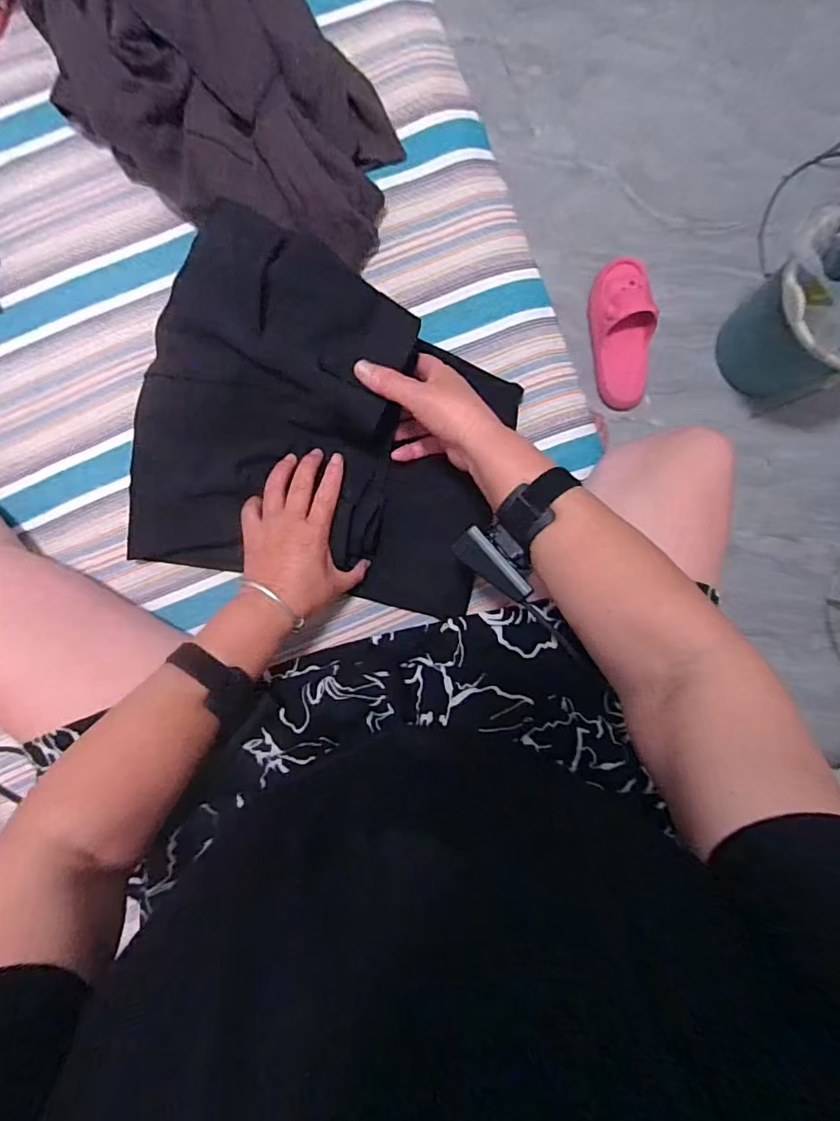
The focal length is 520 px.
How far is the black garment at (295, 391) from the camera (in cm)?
45.8
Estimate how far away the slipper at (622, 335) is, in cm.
99.9
